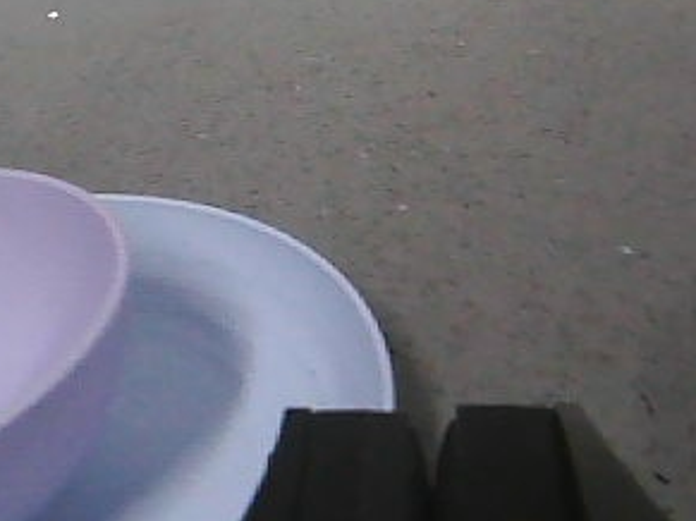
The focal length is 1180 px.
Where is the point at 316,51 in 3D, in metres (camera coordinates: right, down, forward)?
(-0.014, -0.093, 0.519)

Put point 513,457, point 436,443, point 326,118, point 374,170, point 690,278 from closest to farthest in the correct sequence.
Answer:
1. point 513,457
2. point 436,443
3. point 690,278
4. point 374,170
5. point 326,118

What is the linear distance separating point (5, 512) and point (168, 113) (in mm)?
254

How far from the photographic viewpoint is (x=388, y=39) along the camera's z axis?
0.524 metres

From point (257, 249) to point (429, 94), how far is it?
0.500 ft

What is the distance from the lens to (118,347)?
0.276 metres

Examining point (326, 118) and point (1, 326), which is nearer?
point (1, 326)

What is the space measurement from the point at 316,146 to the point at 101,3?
0.199m

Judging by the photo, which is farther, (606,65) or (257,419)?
(606,65)

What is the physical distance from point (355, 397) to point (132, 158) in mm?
191

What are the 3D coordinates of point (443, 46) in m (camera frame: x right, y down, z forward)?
(0.042, -0.094, 0.512)

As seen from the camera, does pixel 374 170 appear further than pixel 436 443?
Yes

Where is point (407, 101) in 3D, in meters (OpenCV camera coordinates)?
(0.024, -0.064, 0.472)

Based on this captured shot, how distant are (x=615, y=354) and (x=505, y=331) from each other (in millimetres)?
33

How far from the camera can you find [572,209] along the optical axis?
395mm

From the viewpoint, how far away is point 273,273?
1.126 feet

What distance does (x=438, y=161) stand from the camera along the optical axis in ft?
1.406

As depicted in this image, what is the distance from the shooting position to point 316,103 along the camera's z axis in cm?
47.8

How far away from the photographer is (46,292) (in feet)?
1.073

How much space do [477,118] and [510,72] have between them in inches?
1.66

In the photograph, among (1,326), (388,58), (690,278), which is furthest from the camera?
(388,58)

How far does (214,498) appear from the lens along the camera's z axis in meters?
0.297

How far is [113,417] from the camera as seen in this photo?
325 mm
